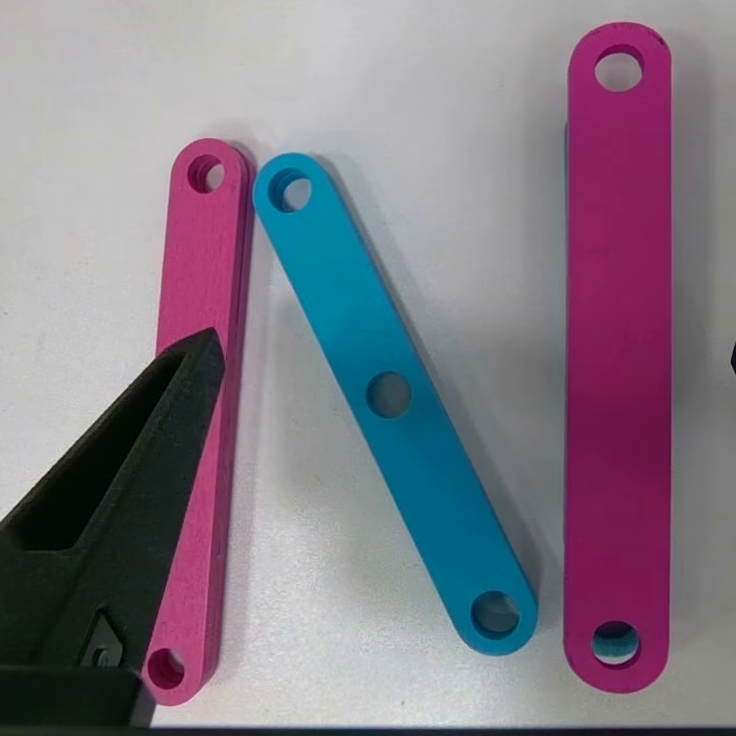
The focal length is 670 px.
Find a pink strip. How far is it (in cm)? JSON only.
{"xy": [619, 121], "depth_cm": 13.1}
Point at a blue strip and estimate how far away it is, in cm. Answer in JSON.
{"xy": [451, 522], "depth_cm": 13.8}
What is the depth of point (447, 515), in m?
0.138
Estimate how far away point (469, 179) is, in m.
0.148
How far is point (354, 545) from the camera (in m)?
0.149
